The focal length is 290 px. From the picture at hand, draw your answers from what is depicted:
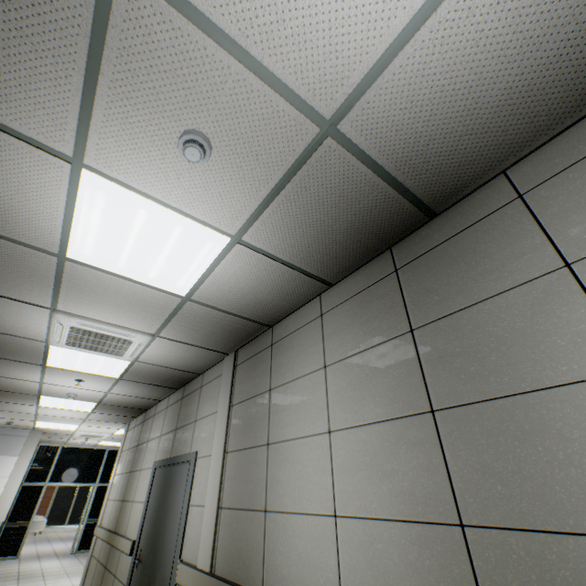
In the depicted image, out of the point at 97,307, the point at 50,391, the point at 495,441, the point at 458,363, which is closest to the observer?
the point at 495,441

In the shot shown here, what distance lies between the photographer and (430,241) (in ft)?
6.50

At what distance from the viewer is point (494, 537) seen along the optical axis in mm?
1217

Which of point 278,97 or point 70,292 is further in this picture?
point 70,292

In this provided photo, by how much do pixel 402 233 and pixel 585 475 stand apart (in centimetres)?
154

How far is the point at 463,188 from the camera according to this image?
1.80 metres

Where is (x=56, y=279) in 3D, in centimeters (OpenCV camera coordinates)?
(-209, -12, 258)

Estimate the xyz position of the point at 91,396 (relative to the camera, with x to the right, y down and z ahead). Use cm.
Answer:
(-389, 198, 564)

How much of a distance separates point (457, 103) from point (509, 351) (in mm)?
1213

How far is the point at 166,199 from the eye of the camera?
1863 mm

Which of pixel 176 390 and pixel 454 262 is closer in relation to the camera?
pixel 454 262

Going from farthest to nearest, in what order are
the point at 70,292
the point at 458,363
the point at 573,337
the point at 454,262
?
1. the point at 70,292
2. the point at 454,262
3. the point at 458,363
4. the point at 573,337

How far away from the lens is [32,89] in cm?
135

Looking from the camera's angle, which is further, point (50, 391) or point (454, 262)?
point (50, 391)

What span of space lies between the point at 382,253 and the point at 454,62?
1245mm

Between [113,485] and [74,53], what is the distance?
8509 millimetres

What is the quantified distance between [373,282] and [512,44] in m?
1.46

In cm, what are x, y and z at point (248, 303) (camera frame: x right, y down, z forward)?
(-44, 10, 290)

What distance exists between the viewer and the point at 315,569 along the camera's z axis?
72.4 inches

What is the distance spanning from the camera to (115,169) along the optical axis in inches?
66.7

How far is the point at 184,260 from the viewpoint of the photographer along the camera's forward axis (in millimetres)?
2355

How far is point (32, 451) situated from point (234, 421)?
29.7 ft

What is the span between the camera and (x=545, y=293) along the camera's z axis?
1.36 meters
